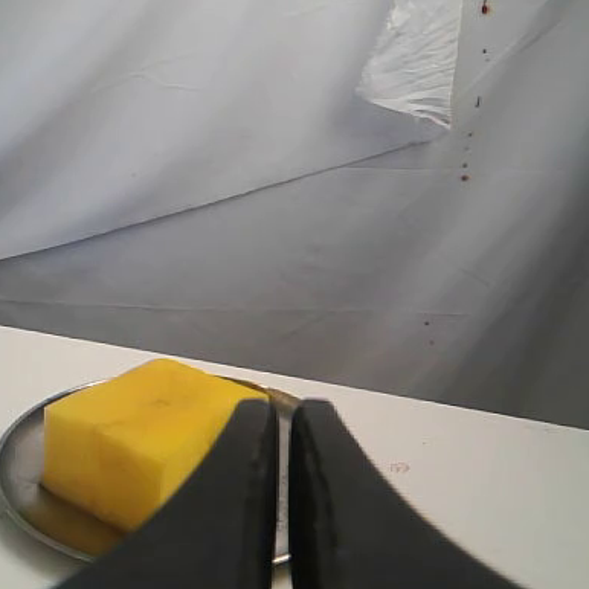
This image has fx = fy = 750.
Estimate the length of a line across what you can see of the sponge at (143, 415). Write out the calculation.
Real span ≈ 12.7 cm
Edge pixels: (64, 498), (190, 367)
Span in the image = √((190 − 64)² + (498 − 367)²) = 182 px
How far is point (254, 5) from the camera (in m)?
1.13
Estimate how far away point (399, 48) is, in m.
1.09
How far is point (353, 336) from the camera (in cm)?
127.4
